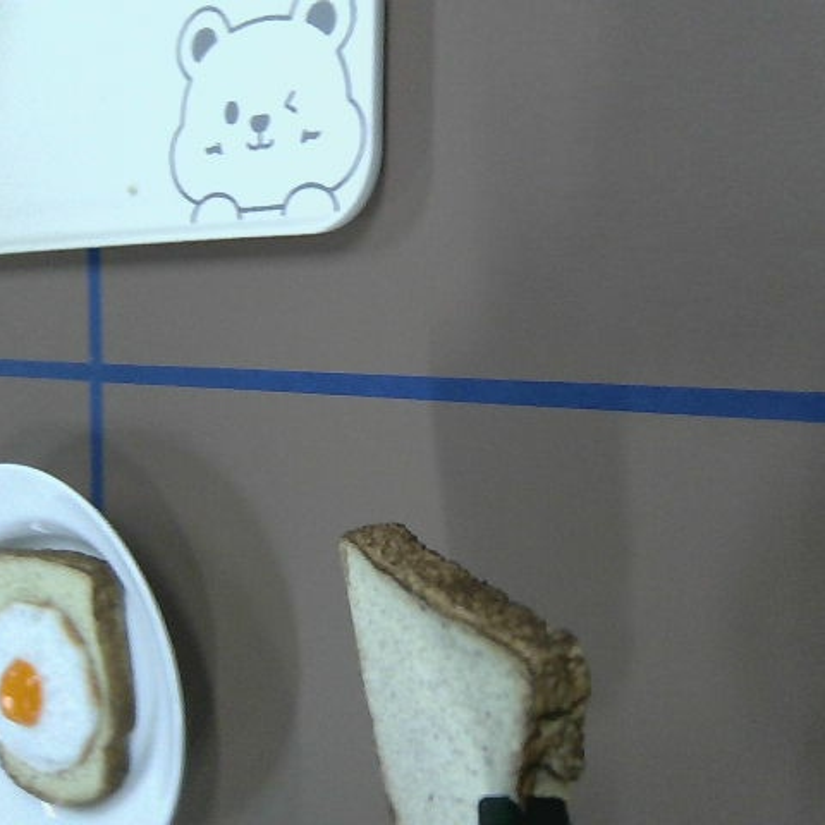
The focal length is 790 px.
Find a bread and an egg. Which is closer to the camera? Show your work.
Bread: pixel (478, 688), depth ≈ 14.8 cm
Egg: pixel (38, 683), depth ≈ 40.8 cm
Compare the depths: 14.8 < 40.8
Closer to the camera: bread
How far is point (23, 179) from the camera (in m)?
0.445
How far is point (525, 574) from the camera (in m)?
0.311
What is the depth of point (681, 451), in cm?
28.1
